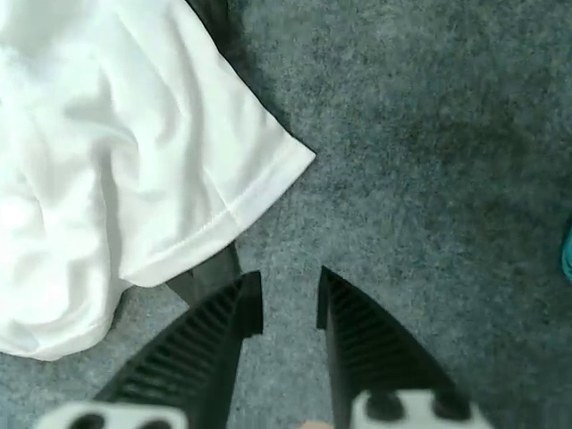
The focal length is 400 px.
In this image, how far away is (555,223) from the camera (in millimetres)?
241

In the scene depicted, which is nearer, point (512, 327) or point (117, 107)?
point (117, 107)

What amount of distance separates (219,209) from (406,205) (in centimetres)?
11.4

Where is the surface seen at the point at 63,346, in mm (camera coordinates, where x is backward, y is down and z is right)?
(-255, 82, -139)

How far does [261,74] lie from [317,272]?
0.417 feet

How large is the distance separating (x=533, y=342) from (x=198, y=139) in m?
0.234

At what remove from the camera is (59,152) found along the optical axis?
7.99 inches

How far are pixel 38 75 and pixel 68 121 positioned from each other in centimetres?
2.6

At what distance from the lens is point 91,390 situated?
0.906ft

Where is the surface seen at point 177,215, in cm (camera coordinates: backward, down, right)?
(-23.0, 0.0, -6.1)

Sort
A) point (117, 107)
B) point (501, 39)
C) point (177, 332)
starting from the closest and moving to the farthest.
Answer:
point (177, 332)
point (117, 107)
point (501, 39)

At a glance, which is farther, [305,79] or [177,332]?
[305,79]

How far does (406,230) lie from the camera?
0.248 m

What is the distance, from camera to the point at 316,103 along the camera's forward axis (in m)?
0.246

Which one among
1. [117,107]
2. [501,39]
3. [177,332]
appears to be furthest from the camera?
[501,39]

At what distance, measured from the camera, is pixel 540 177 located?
0.784 ft

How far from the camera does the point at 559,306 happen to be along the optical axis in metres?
0.245

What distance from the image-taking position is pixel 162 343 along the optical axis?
97mm

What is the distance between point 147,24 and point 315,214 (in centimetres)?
14.0

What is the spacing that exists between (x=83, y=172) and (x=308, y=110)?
13.2 centimetres

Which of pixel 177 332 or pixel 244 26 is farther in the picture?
pixel 244 26

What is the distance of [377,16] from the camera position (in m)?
0.241

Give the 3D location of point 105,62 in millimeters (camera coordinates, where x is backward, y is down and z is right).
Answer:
(-209, -79, -93)
